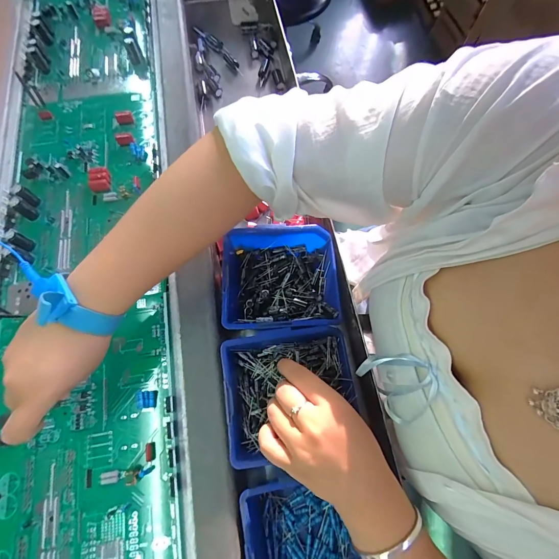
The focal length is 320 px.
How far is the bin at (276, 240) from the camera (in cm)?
37.0
